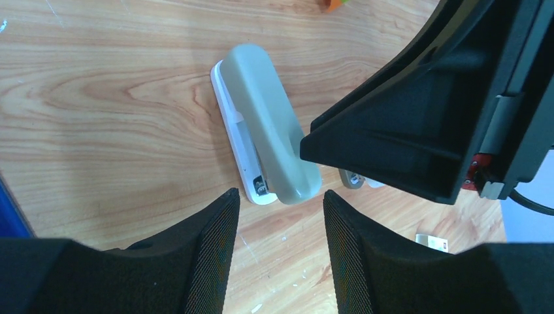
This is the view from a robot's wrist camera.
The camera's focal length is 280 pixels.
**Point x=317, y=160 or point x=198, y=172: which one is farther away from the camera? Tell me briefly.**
Of point x=317, y=160 and point x=198, y=172, the more remote from the camera is point x=198, y=172.

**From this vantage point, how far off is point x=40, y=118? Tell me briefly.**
Looking through the camera, point x=40, y=118 is about 13.9 centimetres away.

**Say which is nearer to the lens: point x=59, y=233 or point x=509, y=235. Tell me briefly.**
From the camera's viewpoint, the closer of point x=59, y=233 and point x=509, y=235 is point x=59, y=233.

